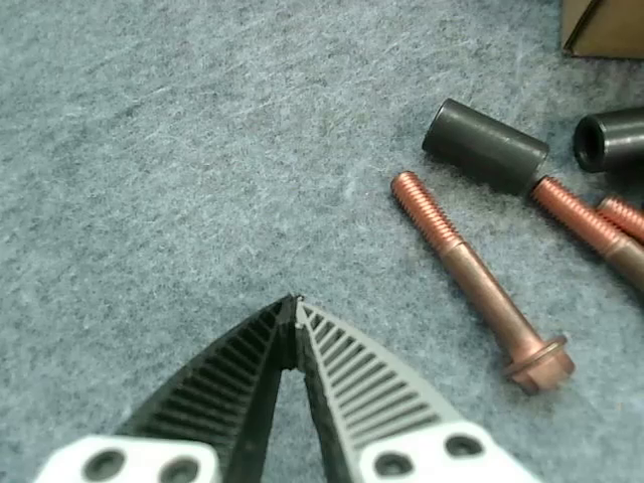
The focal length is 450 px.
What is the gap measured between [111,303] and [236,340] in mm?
68

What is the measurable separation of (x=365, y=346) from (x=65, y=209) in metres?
0.12

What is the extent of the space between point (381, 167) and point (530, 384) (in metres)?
0.08

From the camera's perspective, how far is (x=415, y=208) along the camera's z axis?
143 mm

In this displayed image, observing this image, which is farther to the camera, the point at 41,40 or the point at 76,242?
the point at 41,40

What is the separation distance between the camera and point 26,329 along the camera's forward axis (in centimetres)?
15.6

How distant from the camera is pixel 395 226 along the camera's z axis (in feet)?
0.49

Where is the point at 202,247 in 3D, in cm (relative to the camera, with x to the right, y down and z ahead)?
(-4.1, 0.2, 15.5)

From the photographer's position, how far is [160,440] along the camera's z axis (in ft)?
0.26

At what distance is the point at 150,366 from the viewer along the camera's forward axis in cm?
14.7

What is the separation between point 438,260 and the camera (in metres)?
0.14

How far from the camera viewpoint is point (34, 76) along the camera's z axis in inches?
7.12

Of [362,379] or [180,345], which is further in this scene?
[180,345]

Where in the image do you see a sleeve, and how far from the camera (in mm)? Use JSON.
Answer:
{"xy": [485, 148], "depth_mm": 137}

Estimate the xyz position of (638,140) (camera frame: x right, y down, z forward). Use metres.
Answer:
(0.092, -0.029, 0.132)

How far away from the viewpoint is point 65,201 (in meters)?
0.17

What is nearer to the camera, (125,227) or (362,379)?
(362,379)

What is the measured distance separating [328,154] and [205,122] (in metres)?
0.05
